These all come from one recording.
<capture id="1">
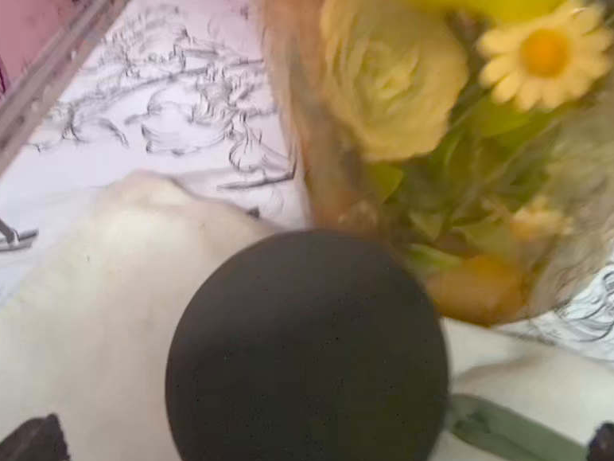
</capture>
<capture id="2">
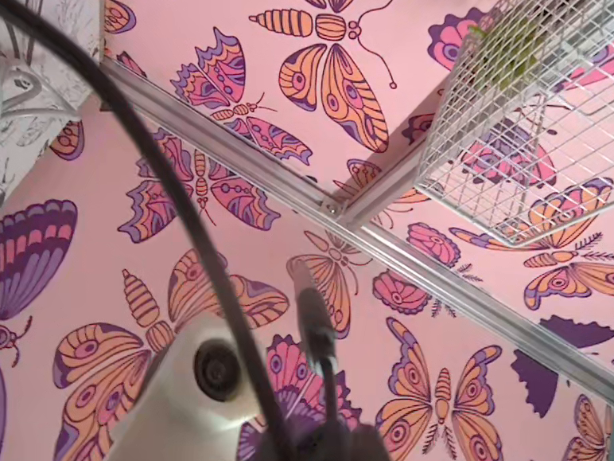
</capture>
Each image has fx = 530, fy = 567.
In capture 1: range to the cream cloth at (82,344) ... 21.9 centimeters
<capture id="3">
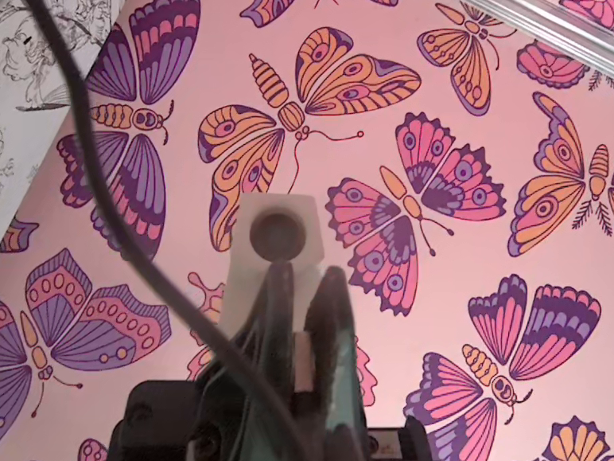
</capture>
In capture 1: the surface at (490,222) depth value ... 15.7 centimeters
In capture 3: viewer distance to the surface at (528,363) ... 68.1 centimeters
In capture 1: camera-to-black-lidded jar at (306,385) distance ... 13.3 centimeters
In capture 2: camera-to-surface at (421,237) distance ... 79.4 centimeters
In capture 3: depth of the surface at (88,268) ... 65.7 centimeters
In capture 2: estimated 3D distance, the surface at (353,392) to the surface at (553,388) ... 33.4 centimeters
